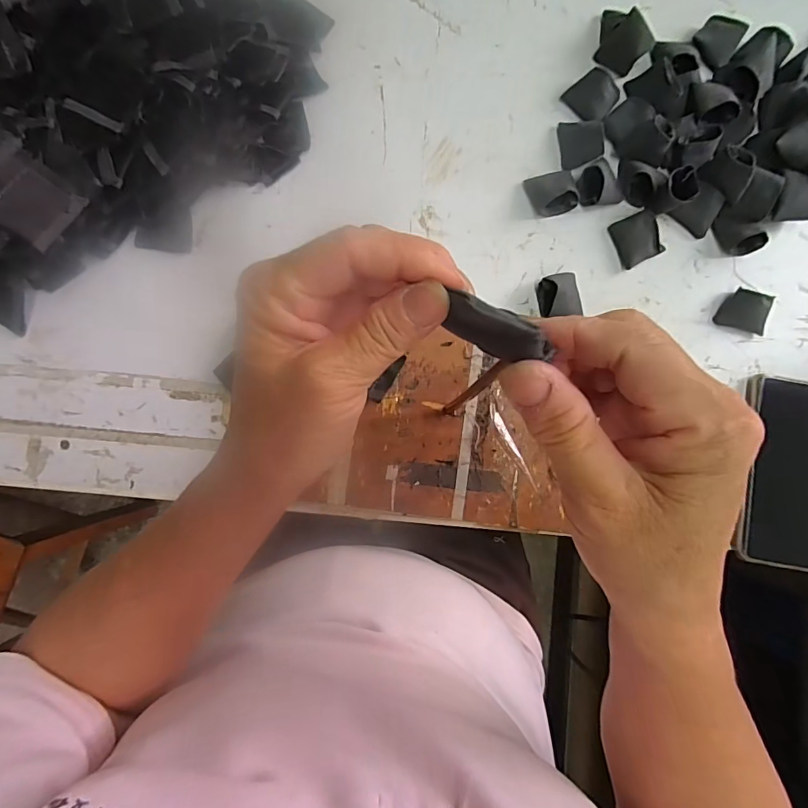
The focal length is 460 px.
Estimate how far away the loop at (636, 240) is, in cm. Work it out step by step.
Endpoints: (629, 216), (646, 260)
Actual size ≈ 4.2 cm
Size in the image = √((646 - 629)² + (260 - 216)²) = 47 px
Distance = focal length × actual size / size in the image = 460 × 4.2 / 47 = 41.1 cm
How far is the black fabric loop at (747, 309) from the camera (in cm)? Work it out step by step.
Endpoints: (720, 303), (768, 317)
Actual size ≈ 4.4 cm
Size in the image = √((768 - 720)² + (317 - 303)²) = 50 px
Distance = focal length × actual size / size in the image = 460 × 4.4 / 50 = 40.5 cm
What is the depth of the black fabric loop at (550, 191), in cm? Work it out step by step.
Endpoints: (528, 200), (576, 187)
Actual size ≈ 4.4 cm
Size in the image = √((576 - 528)² + (200 - 187)²) = 50 px
Distance = focal length × actual size / size in the image = 460 × 4.4 / 50 = 40.5 cm
